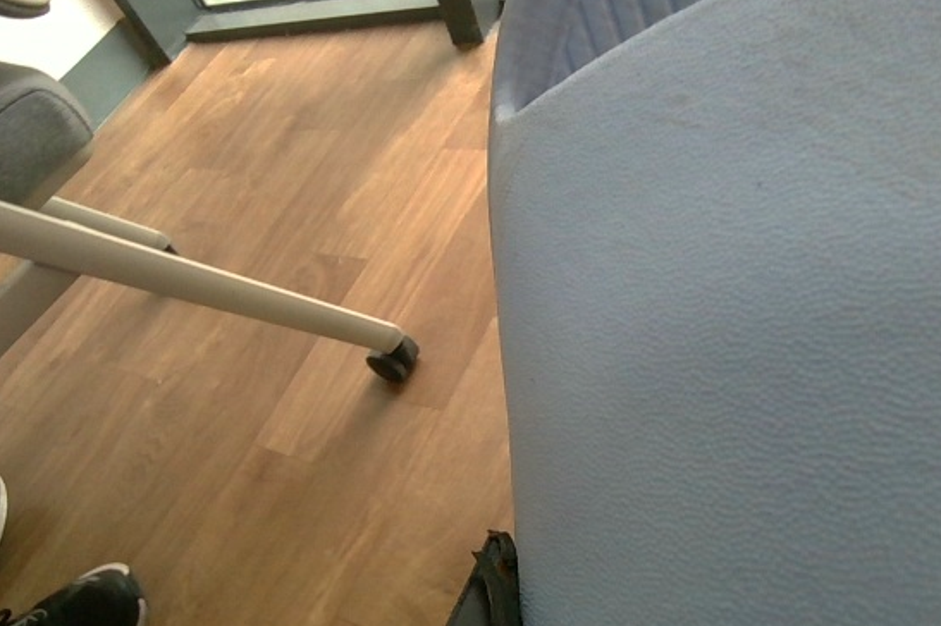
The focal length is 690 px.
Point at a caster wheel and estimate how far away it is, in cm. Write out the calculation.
Pixel: (393, 367)
Opposite edges: (376, 372), (417, 352)
Apparent size = √((417 - 376)² + (372 - 352)²) = 46 px
Physical size ≈ 5.0 cm
Depth = focal length × physical size / apparent size = 690 × 5.0 / 46 = 75.0 cm
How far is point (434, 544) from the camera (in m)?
0.630
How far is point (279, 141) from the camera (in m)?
1.162
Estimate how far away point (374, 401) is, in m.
0.758
